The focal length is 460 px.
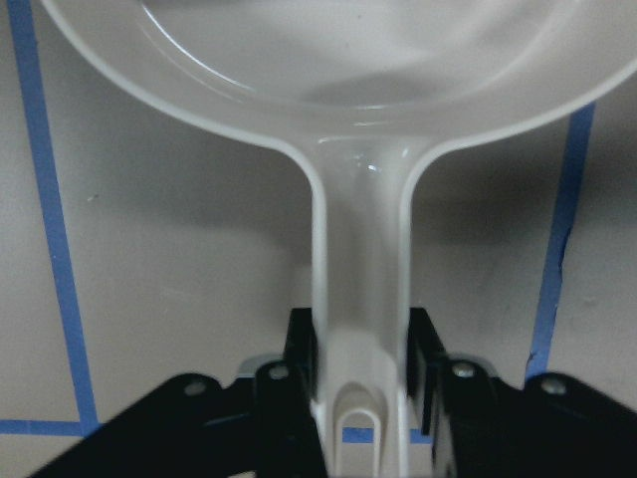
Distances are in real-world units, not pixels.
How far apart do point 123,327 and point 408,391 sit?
14.8cm

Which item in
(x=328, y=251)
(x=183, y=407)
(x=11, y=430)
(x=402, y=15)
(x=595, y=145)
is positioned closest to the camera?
(x=183, y=407)

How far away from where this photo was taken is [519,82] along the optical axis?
0.577 ft

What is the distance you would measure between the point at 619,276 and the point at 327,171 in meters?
0.157

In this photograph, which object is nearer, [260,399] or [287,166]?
[260,399]

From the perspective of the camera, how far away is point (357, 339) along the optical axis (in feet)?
0.523

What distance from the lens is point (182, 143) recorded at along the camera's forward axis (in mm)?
205

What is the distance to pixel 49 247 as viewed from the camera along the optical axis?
21.6 cm

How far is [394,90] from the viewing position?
0.611ft

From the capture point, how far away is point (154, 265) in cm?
21.7

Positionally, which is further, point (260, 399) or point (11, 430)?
point (11, 430)

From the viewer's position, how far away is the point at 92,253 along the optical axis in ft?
0.710

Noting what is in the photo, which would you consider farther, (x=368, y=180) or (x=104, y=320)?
(x=104, y=320)

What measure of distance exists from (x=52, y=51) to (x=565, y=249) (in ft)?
0.806

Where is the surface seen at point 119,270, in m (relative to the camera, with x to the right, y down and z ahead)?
(-0.096, 0.015, 0.218)

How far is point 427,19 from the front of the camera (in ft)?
0.585

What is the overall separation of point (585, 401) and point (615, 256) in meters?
0.146

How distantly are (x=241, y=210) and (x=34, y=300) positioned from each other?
11.1 cm

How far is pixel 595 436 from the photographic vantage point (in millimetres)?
91

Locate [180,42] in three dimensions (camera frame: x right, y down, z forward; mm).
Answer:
(-56, -77, 181)

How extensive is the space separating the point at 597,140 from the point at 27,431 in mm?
317

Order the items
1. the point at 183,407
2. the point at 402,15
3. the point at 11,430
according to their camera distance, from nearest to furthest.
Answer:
the point at 183,407
the point at 402,15
the point at 11,430

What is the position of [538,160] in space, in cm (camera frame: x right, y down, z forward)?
(9.7, -3.5, 20.7)
